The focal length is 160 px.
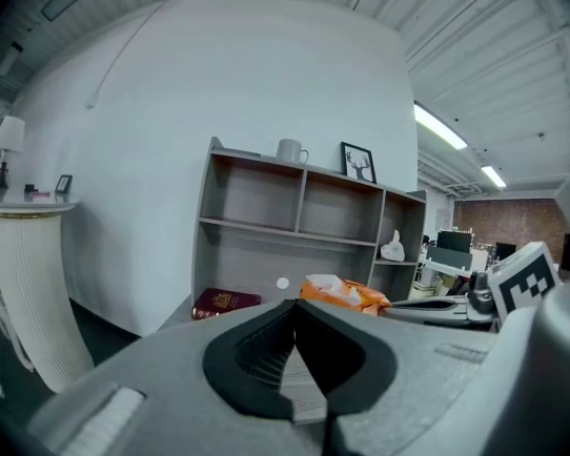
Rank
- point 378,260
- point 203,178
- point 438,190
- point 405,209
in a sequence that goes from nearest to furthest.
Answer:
point 203,178
point 378,260
point 405,209
point 438,190

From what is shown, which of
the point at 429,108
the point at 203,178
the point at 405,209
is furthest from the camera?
the point at 429,108

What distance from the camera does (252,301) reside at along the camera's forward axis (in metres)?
0.584

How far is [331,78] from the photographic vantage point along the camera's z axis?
1.917ft

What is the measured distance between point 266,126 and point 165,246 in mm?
644

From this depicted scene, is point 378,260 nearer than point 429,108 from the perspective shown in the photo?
Yes

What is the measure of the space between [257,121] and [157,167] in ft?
1.514

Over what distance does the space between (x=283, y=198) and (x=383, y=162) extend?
52.0 centimetres

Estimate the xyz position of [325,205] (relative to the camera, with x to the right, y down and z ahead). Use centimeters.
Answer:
(16.5, -9.3, 63.0)

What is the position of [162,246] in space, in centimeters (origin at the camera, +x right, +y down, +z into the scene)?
(-51.2, 7.9, 58.2)

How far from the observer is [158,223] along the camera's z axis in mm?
573

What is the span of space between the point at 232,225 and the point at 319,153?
17.65 inches

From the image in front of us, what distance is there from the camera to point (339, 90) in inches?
23.40

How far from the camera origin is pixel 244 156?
46.3 cm

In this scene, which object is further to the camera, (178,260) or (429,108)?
(429,108)

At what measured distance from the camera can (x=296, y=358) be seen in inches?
15.08

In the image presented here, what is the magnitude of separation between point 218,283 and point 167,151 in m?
0.587

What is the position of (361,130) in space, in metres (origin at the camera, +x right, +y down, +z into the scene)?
(0.353, -0.461, 0.624)

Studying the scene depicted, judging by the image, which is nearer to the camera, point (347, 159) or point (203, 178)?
point (203, 178)

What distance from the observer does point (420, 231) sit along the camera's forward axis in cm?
56.4

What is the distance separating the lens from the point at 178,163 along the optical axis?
0.561 metres

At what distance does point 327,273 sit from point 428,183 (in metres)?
4.873

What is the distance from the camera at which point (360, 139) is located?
2.055 feet
